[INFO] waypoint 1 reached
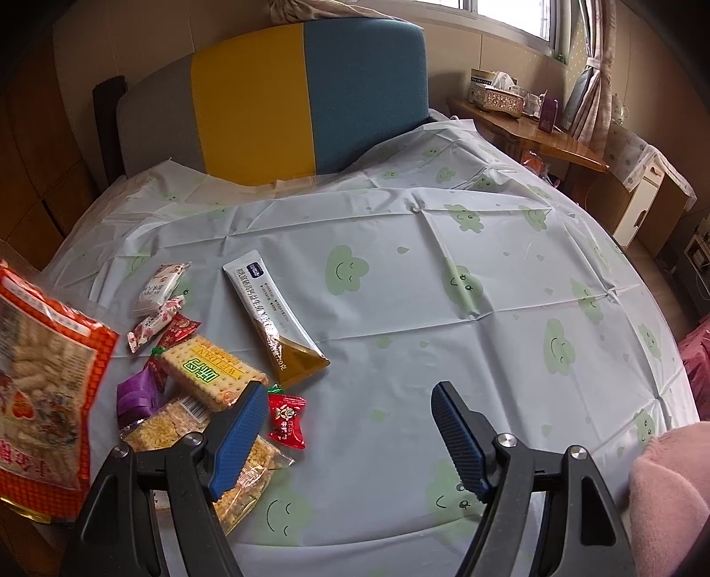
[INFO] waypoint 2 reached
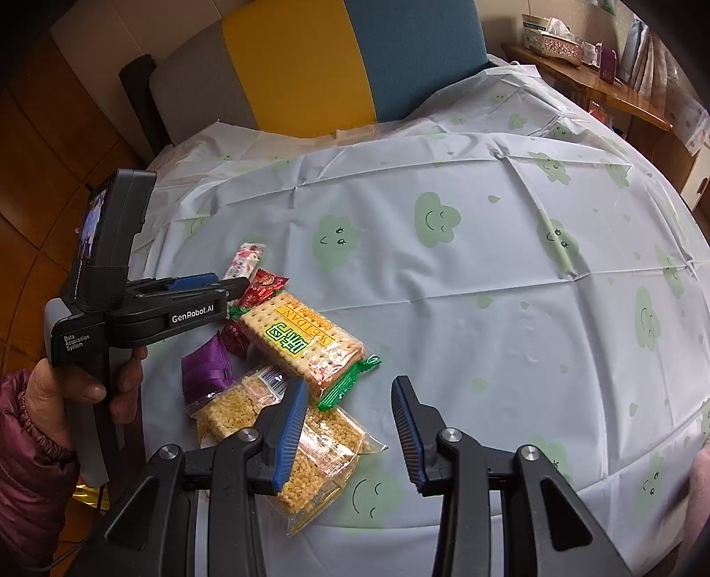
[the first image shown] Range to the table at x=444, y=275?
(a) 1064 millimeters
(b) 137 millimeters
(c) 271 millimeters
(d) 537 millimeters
(c) 271 millimeters

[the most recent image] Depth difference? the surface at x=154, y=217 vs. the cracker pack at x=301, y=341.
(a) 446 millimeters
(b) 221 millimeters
(b) 221 millimeters

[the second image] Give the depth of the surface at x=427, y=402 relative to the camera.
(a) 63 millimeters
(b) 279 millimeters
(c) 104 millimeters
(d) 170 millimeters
(d) 170 millimeters

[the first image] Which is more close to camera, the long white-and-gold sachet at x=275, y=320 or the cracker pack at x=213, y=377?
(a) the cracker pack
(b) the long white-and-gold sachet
(a) the cracker pack

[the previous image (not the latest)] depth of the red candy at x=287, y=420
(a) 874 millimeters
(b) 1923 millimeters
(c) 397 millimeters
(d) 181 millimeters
(d) 181 millimeters

